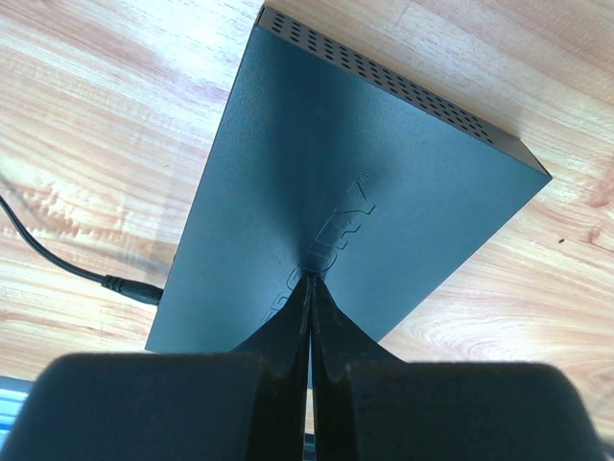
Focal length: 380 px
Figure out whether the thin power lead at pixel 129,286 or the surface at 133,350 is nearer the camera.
The thin power lead at pixel 129,286.
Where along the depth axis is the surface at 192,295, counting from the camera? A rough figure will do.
15cm.
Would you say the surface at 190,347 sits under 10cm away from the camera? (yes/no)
No.
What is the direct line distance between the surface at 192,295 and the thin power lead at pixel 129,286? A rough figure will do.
4cm.
